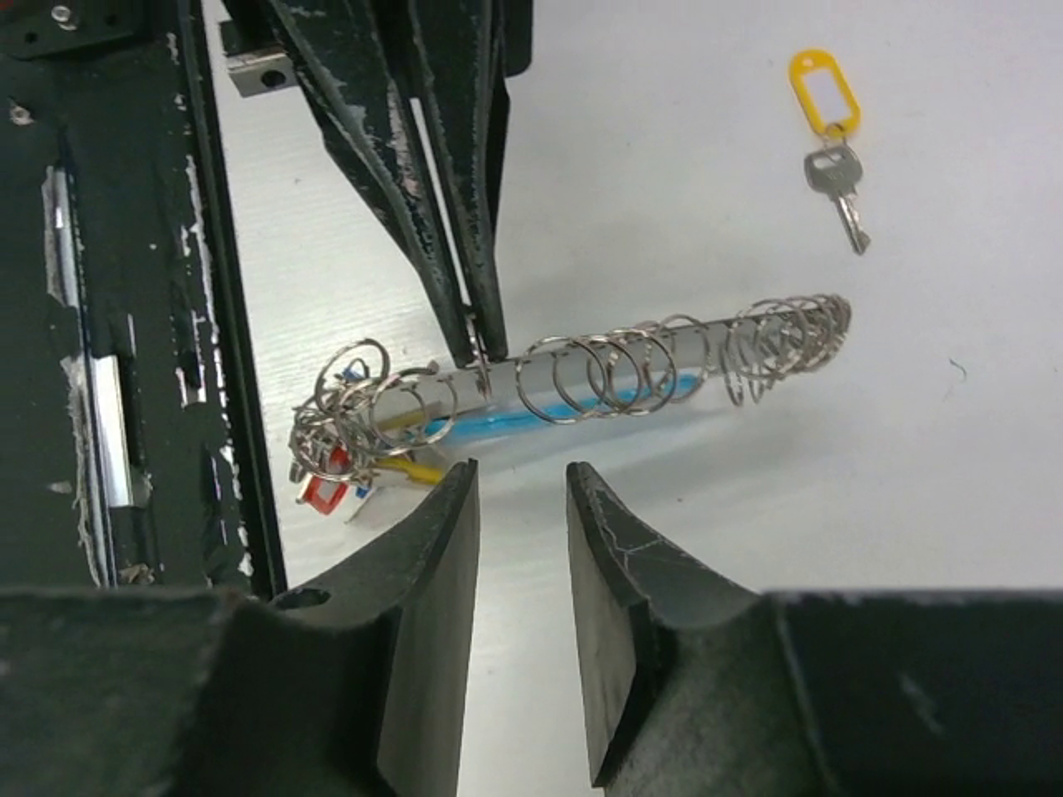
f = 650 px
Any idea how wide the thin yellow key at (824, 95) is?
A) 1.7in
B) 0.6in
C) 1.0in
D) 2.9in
C)
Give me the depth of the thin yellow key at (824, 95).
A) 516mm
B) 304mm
B)
